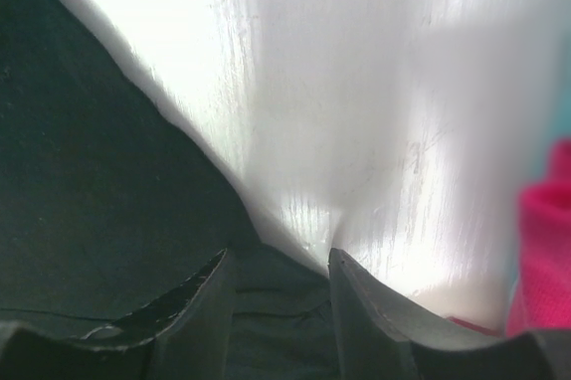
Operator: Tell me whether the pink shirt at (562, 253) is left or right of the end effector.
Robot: right
